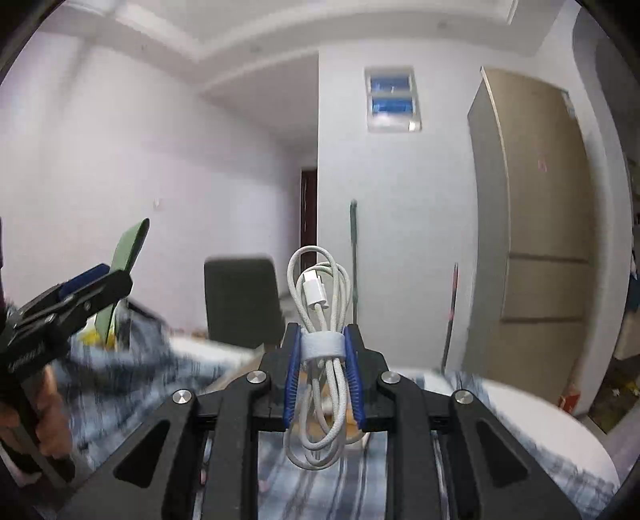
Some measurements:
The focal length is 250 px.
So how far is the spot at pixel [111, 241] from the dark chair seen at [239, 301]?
Approx. 1.12 m.

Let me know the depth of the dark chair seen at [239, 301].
Approx. 1.14 m.

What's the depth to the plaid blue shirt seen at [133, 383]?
Approx. 0.31 m.

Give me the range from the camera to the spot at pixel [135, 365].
Approx. 0.32 m.

